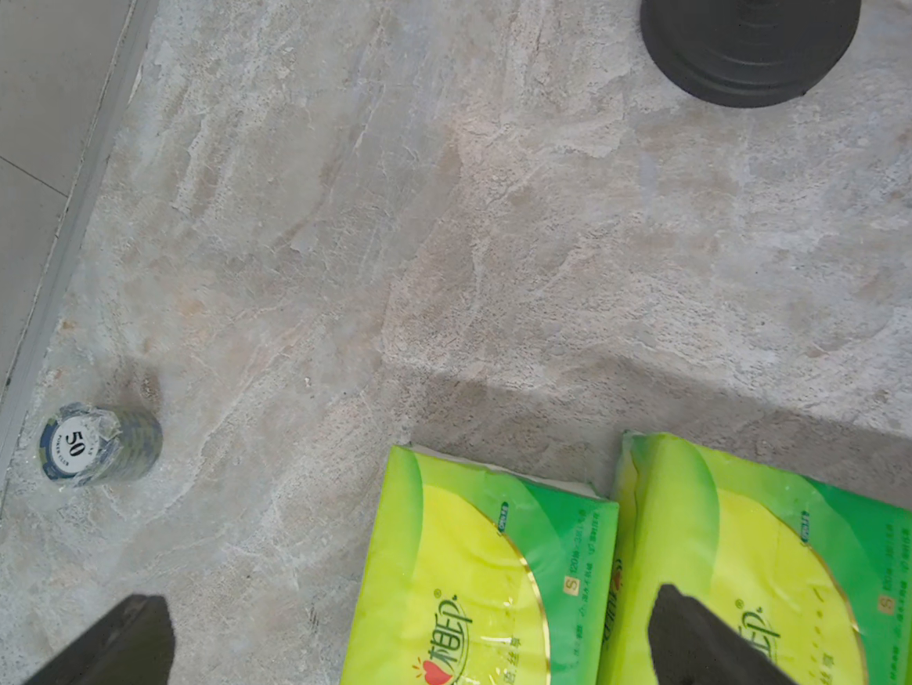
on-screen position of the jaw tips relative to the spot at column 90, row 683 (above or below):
above
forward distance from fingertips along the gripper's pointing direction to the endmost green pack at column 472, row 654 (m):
0.059
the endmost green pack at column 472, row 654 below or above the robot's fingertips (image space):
below
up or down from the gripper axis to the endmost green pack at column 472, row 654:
down
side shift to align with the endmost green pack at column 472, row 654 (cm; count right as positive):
2.2
